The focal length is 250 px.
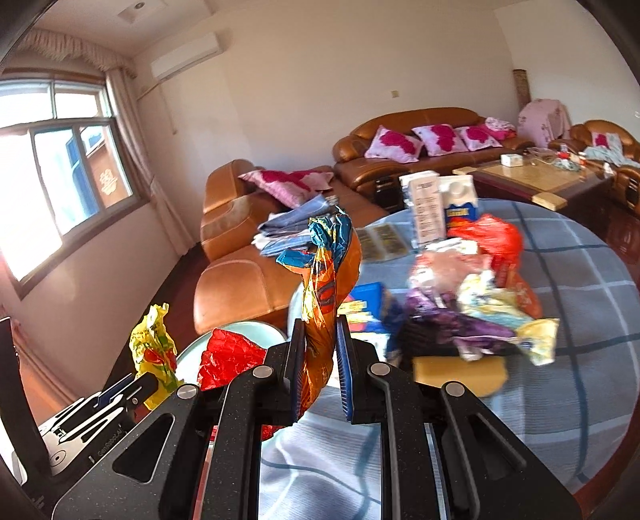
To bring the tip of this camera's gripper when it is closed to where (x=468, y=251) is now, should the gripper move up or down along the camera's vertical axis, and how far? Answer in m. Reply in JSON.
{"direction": "up", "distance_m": 0.052}

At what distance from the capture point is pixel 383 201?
6.118 feet

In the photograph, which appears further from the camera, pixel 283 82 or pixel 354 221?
pixel 283 82

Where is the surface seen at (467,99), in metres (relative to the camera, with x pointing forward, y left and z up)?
(2.277, -1.993, 2.165)

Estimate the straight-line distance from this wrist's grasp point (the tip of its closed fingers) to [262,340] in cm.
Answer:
27.9

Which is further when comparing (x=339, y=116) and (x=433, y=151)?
(x=339, y=116)

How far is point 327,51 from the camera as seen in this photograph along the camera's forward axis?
2.00 meters

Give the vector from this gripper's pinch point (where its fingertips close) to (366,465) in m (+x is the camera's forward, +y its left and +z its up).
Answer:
(0.020, -0.040, -0.130)

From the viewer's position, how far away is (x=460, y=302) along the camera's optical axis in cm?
23.8

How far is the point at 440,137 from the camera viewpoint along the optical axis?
1.98m

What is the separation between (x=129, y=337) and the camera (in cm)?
138.5

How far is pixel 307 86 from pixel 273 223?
2028 mm

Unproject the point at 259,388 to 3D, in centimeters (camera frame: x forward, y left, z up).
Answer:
(6.9, 1.8, -3.9)

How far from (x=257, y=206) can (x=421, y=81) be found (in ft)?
8.55

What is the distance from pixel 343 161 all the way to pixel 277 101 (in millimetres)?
992

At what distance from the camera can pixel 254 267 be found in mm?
1049

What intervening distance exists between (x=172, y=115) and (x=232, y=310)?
8.231ft

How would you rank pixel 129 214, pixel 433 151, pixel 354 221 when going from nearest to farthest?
pixel 354 221 < pixel 129 214 < pixel 433 151

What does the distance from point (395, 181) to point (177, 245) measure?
2301 millimetres

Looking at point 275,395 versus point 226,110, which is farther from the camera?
point 226,110

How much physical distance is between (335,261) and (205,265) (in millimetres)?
2493

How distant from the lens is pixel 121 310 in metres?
1.40

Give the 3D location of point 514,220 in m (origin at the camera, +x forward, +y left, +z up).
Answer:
(0.371, -0.394, 0.084)

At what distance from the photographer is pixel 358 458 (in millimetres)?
156

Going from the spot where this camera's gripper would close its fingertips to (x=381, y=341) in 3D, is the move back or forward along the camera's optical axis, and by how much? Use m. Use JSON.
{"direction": "forward", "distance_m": 0.057}

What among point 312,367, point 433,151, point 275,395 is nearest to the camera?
point 275,395

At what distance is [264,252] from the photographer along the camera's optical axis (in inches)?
42.32
